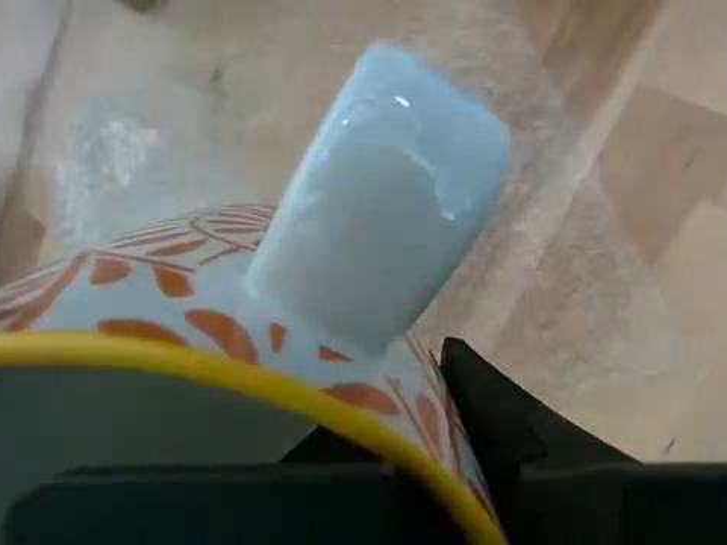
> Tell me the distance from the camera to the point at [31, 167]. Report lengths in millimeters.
About 357 millimeters.
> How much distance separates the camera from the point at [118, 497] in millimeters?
35 millimeters or so.
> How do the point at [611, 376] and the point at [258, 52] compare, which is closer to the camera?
The point at [611, 376] is nearer.
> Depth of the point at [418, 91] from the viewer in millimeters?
Looks like 71 millimeters.
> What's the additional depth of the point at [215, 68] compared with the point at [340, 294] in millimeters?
The point at [215, 68] sits 224 millimeters further back.
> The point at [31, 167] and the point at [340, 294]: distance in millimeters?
~376 millimeters
